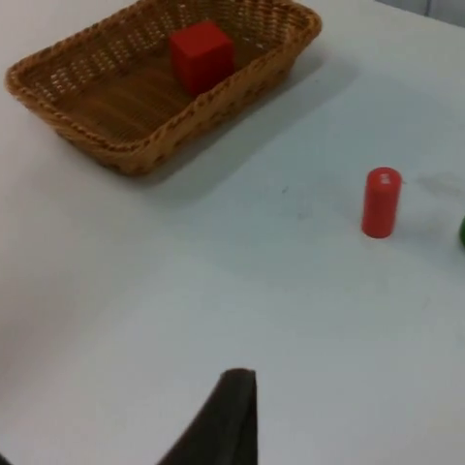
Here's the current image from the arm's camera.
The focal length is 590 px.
Width-wise, the red cylinder comes in at 26 millimeters.
The distance from the camera to the red cylinder is 472 millimeters.
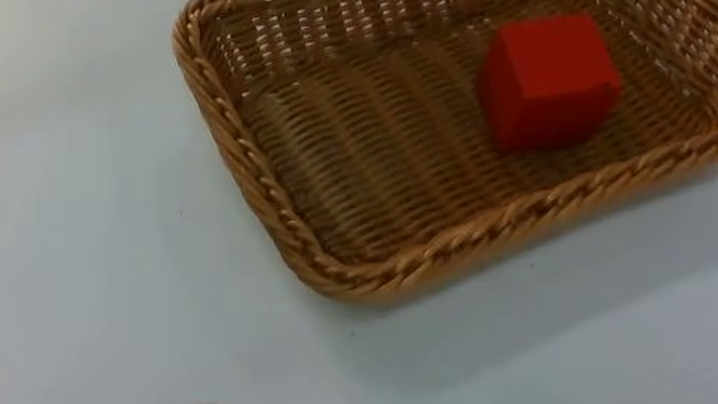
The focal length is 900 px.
Width-wise, the red block comes in at 72 millimeters.
The distance from the camera to the red block is 439 millimeters.
